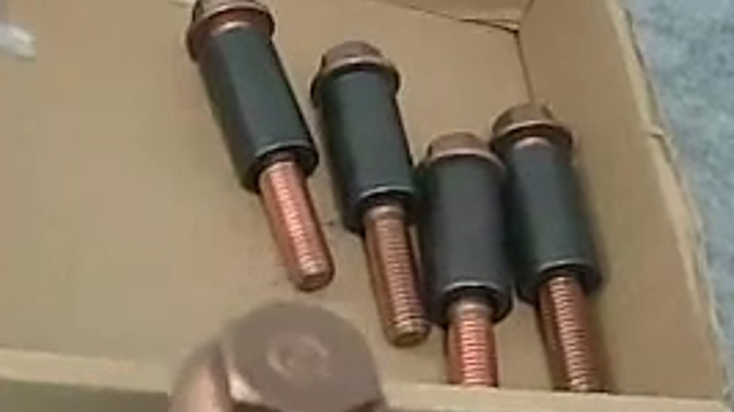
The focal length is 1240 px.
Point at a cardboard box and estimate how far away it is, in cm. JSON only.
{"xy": [48, 232], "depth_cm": 25.1}
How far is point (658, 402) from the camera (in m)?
0.220
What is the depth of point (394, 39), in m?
0.316
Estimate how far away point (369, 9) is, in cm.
31.9
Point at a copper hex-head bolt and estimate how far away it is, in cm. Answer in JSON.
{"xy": [273, 157], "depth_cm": 26.6}
